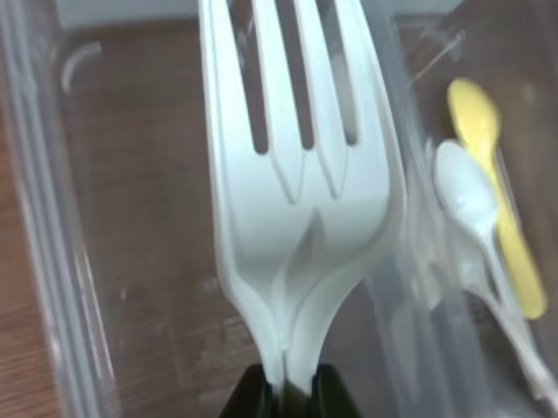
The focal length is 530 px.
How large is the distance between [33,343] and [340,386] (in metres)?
0.222

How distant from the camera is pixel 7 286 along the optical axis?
26.2 centimetres

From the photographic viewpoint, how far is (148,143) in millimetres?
293

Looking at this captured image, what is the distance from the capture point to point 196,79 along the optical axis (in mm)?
307

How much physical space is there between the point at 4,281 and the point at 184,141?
115 mm

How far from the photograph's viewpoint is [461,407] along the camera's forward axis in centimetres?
31.2

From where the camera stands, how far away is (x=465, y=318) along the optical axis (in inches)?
12.69

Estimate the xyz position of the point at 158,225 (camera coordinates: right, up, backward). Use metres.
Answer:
(-0.064, -0.009, -0.286)

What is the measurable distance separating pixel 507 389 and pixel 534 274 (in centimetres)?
7.4

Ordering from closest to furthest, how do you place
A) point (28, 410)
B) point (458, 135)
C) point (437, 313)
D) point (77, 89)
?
point (28, 410)
point (77, 89)
point (437, 313)
point (458, 135)

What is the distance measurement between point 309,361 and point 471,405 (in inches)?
10.15

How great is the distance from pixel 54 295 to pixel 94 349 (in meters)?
0.033

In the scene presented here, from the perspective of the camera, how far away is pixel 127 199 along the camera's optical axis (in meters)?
0.284

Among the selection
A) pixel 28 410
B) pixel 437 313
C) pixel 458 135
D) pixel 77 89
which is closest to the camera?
pixel 28 410

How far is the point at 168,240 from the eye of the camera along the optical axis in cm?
28.6

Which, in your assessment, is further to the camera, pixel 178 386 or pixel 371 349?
pixel 371 349

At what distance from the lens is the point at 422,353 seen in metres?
0.311

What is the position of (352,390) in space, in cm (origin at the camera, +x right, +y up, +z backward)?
(4.1, -10.2, -29.7)

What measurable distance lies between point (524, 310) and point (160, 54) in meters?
0.269

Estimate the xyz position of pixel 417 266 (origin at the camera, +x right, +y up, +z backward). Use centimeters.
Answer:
(8.4, -3.5, -32.1)

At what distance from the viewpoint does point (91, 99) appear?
28.9 cm

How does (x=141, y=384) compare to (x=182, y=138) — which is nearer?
(x=141, y=384)

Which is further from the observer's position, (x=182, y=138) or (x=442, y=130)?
(x=442, y=130)
